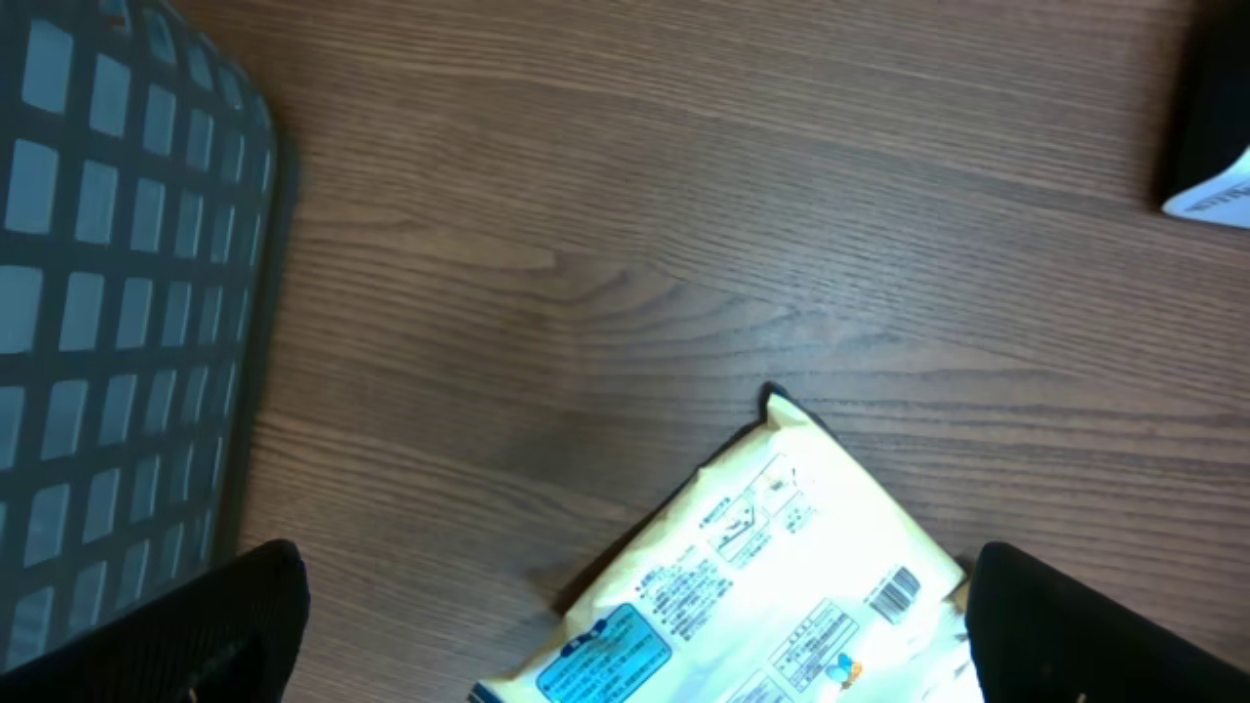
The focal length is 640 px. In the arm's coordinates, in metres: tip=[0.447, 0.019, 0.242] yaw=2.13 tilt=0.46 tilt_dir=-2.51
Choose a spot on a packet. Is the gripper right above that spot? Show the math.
Packet: pixel (770, 602)
Spot straight below the gripper: (641, 415)
Error right in the image ~ 0.064 m
Error up in the image ~ -0.088 m
Image right, in the arm's axes = (cos(yaw), sin(yaw)) = (cos(2.13), sin(2.13)) = (-0.531, 0.848)
Image up, in the arm's axes = (-sin(yaw), cos(yaw)) = (-0.848, -0.531)
Move = error right * image right + error up * image up = 0.064 * (-0.531, 0.848) + (-0.088) * (-0.848, -0.531) = (0.041, 0.101) m
Target = tip + move = (0.447, 0.019) + (0.041, 0.101) = (0.488, 0.120) m
Distance to move = sqrt(0.041**2 + 0.101**2) = 0.109 m
Lined up (within 0.02 m)? 0.109 >= 0.02, so no
